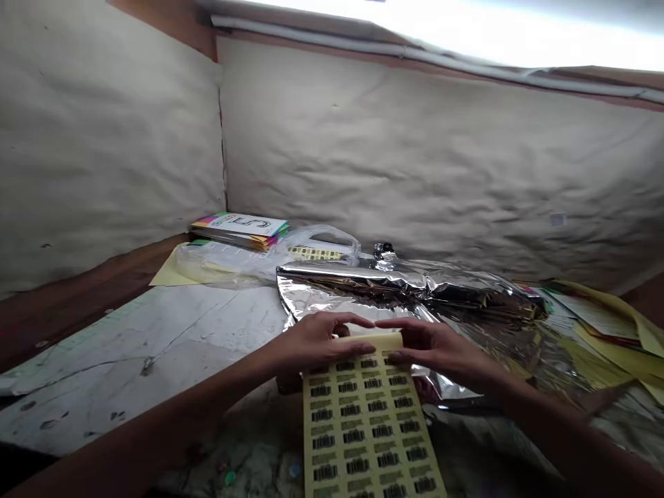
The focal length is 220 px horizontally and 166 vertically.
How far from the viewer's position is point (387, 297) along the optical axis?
0.492m

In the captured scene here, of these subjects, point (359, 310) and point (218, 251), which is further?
point (218, 251)

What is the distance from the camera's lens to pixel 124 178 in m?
0.359

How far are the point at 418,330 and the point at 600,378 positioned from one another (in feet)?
1.259

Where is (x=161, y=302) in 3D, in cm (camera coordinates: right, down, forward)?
(-30.0, 12.4, 39.2)

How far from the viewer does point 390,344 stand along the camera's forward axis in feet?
0.954

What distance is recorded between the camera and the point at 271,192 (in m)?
0.608

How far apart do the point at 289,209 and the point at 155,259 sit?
35.3 centimetres

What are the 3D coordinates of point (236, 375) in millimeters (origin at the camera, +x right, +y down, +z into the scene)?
(-96, 169, 222)

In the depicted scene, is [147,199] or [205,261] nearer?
[147,199]

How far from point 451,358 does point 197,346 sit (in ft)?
1.137

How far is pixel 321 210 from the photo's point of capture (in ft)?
2.026

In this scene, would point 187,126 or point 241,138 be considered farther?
point 241,138

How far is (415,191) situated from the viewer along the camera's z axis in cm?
53.1

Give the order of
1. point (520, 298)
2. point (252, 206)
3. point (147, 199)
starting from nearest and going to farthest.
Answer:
point (147, 199), point (520, 298), point (252, 206)

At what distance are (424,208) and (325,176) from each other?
0.906 ft

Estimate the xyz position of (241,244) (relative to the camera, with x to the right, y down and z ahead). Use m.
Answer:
(-0.231, -0.017, 0.564)

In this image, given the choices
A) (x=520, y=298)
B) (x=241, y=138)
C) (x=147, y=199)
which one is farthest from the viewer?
(x=241, y=138)

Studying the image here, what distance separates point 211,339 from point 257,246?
0.939ft

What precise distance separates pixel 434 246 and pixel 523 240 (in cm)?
21.7

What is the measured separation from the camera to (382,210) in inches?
22.92

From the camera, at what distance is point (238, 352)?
1.061 ft

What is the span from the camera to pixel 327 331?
26.9cm
